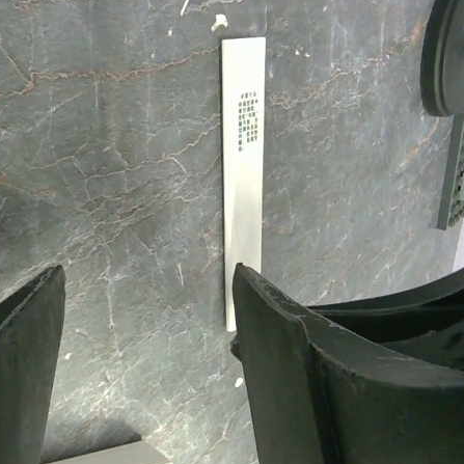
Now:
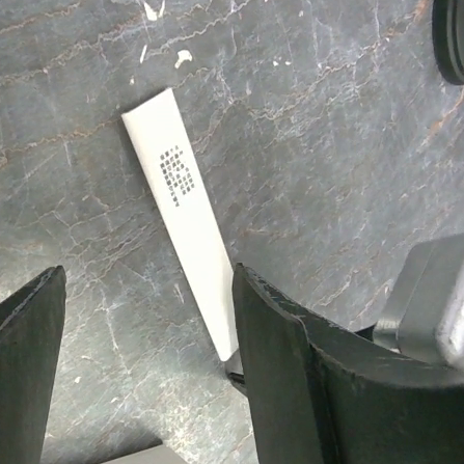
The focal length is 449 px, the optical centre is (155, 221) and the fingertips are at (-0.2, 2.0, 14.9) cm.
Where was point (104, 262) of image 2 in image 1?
[114, 225]
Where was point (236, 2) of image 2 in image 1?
out of view
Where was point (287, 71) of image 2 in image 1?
[305, 63]
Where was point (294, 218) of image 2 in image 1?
[291, 215]
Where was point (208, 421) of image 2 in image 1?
[186, 420]
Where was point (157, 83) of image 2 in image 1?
[192, 41]
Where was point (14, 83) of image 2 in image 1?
[54, 0]
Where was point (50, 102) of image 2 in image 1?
[87, 32]
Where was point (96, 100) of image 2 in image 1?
[133, 42]
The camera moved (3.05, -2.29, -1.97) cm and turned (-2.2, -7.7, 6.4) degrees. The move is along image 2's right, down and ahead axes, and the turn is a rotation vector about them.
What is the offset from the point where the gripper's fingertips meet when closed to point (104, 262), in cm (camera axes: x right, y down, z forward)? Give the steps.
Same point in image 1: (114, 225)
Lens distortion: small
Corrected for the turn = (114, 225) rotated by (2.2, 7.7, -6.4) degrees = (174, 209)
Parallax in x = 174 - 104 = 70 px
Pixels from centre = 174 - 155 = 19 px
Depth = (focal length * move right - pixels from centre * move ahead) / parallax = (449 * 3.05 - 19 * (-1.97)) / 70 = (1369.45 - (-37.43)) / 70 = 1406.88 / 70 = 20.1 cm
Right of the camera = (x - centre x) * depth / focal length = (104 - 155) * 20.1 / 449 = -2.3 cm
Down from the camera = (y - centre y) * depth / focal length = (262 - 221) * 20.1 / 449 = 1.8 cm
Offset = (right, down, depth) - fingertips = (-2.3, 1.8, 20.1) - (-0.2, 2.0, 14.9) = (-2.1, -0.2, 5.2) cm
Would the fingertips close on that exact spot? no
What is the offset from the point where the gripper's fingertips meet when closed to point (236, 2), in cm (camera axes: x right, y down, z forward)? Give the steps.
Same point in image 1: out of view, so can't triangulate
Depth by eye ~ 21.9 cm
Right of the camera = (x - centre x) * depth / focal length = (236 - 155) * 21.9 / 449 = 4.0 cm
Down from the camera = (y - centre y) * depth / focal length = (2 - 221) * 21.9 / 449 = -10.7 cm
Offset = (right, down, depth) - fingertips = (4.0, -10.7, 21.9) - (-0.2, 2.0, 14.9) = (4.2, -12.7, 7.0) cm
Would the fingertips close on that exact spot? no
